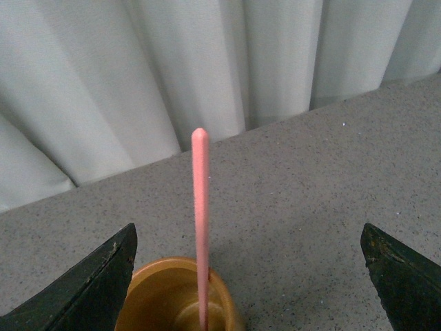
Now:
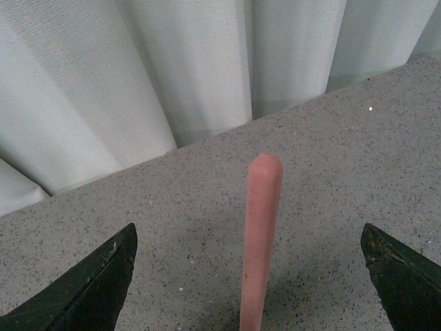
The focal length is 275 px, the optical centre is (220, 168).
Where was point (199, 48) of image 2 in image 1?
[199, 73]
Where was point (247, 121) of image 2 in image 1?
[239, 132]
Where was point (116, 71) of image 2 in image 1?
[135, 89]
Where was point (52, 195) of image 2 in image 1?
[78, 186]
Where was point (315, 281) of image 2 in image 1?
[282, 258]
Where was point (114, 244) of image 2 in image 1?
on the gripper
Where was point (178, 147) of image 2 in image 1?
[182, 151]
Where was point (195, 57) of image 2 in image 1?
[196, 79]
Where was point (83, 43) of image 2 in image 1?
[113, 69]
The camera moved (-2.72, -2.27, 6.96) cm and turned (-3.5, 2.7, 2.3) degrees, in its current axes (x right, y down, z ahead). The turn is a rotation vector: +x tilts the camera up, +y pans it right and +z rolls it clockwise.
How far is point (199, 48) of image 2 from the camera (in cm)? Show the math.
In image 1: (199, 73)
Lens distortion: small
Corrected for the turn = (199, 73) rotated by (3.5, -2.7, -2.3) degrees = (181, 54)
Parallax in x = 181 - 199 = -18 px
Pixels from centre = 181 - 220 = -39 px
Depth = (focal length * move right - pixels from centre * move ahead) / parallax = (275 * (-2.72) - (-39) * 6.96) / (-18) = (-748 - (-271.44)) / (-18) = -476.56 / (-18) = 26.5 cm
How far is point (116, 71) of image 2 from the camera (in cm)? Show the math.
In image 1: (135, 89)
Lens distortion: small
Corrected for the turn = (135, 89) rotated by (3.5, -2.7, -2.3) degrees = (115, 73)
Parallax in y = 73 - 71 = 2 px, too small to triangulate
Depth by eye ≈ 24.3 cm
